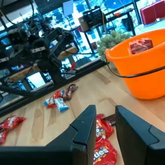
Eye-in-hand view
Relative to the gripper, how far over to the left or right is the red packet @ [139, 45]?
11.6 centimeters to the right
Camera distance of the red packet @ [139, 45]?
44.5 centimeters
